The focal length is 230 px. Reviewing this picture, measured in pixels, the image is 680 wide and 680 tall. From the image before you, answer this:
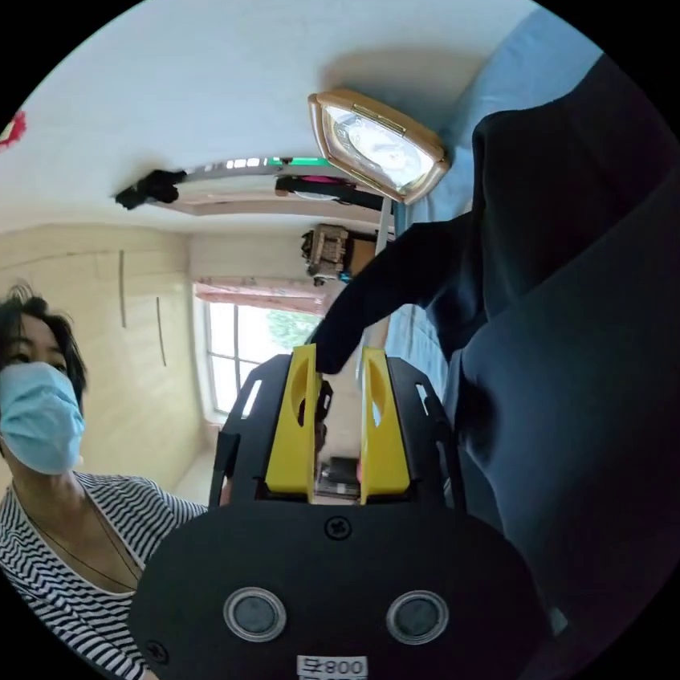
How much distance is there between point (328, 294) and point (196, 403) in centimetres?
419.3

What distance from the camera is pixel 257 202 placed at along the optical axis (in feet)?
7.641

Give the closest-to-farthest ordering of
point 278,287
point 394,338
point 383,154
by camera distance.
point 383,154 < point 394,338 < point 278,287

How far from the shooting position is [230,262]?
4.015 m

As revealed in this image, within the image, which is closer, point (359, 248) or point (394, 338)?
point (394, 338)

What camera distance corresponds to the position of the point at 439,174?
0.558m

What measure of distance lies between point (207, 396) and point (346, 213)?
5.179 m

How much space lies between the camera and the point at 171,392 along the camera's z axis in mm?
3899

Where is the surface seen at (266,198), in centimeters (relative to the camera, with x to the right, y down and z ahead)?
(-82.3, -161.3, 221.7)

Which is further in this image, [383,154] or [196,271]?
[196,271]

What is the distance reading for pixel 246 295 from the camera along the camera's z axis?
4170mm

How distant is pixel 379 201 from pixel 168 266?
4.215 metres

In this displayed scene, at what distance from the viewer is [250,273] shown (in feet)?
13.231

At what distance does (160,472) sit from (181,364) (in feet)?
8.008

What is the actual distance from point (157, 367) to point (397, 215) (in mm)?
4675

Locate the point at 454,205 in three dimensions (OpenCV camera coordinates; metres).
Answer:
(0.299, -0.358, 0.490)

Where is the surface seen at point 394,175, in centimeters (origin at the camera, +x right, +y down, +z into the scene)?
(22.5, -68.7, 78.6)

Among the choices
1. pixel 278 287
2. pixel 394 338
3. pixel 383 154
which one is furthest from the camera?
pixel 278 287

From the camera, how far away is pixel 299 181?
114.6 centimetres

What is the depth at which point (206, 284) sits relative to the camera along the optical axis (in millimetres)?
4138

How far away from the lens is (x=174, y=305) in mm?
3825

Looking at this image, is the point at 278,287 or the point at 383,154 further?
the point at 278,287

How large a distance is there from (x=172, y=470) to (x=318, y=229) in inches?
222.61
